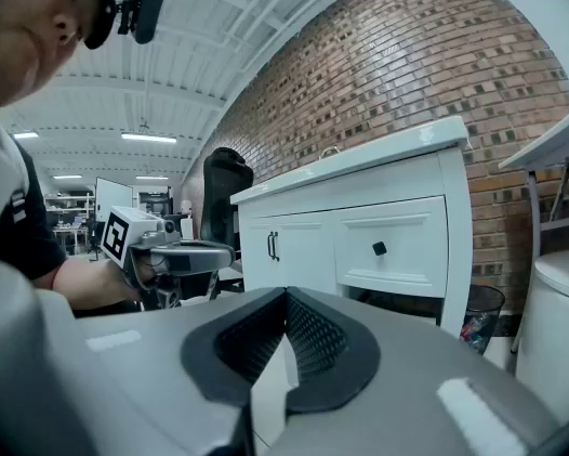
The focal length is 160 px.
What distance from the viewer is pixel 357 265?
1.402 feet

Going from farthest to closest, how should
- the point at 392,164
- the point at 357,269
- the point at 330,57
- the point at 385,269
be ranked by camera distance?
1. the point at 330,57
2. the point at 357,269
3. the point at 385,269
4. the point at 392,164

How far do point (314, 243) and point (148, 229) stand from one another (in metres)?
0.453

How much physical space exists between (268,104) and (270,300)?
178.9cm

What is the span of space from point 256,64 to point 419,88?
1926mm

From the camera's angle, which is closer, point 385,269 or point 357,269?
point 385,269

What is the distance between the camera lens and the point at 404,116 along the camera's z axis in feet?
1.889

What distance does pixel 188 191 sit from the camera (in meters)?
4.074

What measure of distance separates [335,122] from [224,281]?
4.881 feet

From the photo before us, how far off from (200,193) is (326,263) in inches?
154.52

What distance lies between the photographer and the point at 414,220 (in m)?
0.299

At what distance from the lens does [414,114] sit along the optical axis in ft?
1.750

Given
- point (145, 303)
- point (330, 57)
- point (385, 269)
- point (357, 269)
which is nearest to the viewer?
point (145, 303)

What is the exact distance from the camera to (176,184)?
4412 mm

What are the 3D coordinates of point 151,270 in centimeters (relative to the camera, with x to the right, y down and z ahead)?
(-18.1, 6.3, 18.9)

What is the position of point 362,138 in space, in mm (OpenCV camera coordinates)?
(440, -490, 767)

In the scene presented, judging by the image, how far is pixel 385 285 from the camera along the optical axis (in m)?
0.367

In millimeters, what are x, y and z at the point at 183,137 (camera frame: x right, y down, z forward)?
(-2615, -2255, 3376)

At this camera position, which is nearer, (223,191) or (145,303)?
(145,303)

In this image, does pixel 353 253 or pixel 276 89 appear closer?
pixel 353 253

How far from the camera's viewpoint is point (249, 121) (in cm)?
166.8

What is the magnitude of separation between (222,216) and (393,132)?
45.45 inches

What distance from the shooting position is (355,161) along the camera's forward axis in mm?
356
